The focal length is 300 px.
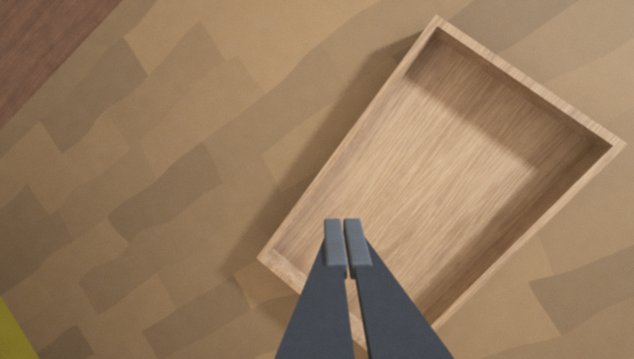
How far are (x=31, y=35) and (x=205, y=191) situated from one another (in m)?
1.710

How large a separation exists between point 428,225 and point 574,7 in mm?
226

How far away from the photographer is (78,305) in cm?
44.0

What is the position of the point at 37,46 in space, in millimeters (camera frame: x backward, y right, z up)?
(-1401, -1292, 612)

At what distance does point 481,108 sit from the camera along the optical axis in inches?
11.11

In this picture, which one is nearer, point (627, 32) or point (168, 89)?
point (627, 32)

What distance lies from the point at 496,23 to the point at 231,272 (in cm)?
38.1

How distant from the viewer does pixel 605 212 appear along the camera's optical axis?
0.273 metres

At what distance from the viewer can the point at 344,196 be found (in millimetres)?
324

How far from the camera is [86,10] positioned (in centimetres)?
131.4

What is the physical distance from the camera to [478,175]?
0.290 meters

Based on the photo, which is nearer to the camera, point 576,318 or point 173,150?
point 576,318

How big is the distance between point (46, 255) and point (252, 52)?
422mm

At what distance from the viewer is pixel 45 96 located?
40.2 cm

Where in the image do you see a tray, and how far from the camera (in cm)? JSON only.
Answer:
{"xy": [445, 174], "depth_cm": 29.7}

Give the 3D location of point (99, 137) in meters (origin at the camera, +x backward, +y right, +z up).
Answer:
(-0.391, -0.280, 0.054)

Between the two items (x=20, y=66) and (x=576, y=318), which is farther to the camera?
(x=20, y=66)

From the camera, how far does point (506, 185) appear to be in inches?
11.25
